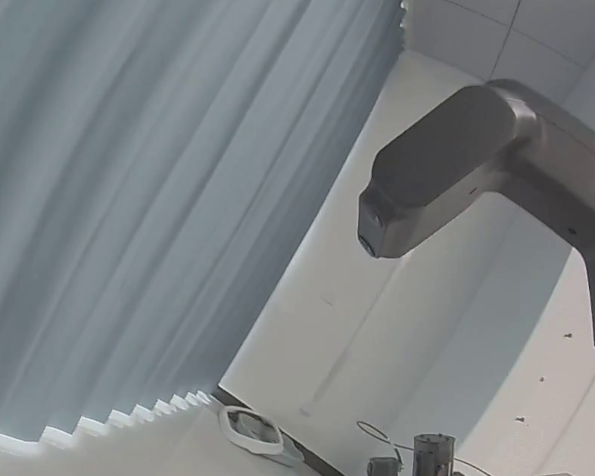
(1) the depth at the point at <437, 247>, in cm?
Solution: 246.5
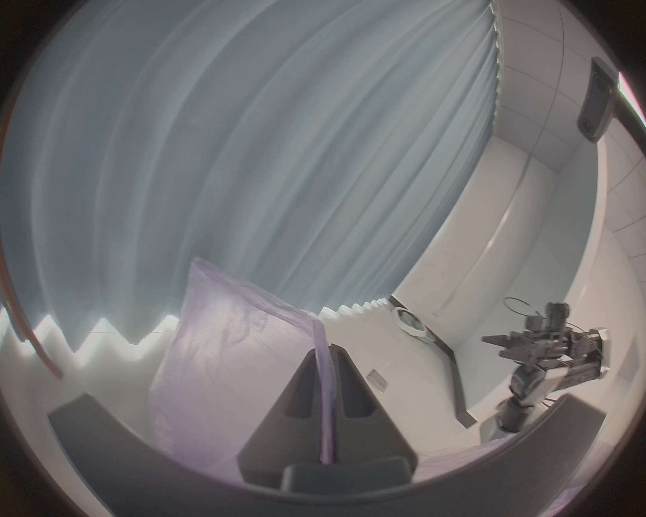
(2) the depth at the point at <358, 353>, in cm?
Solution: 88.0
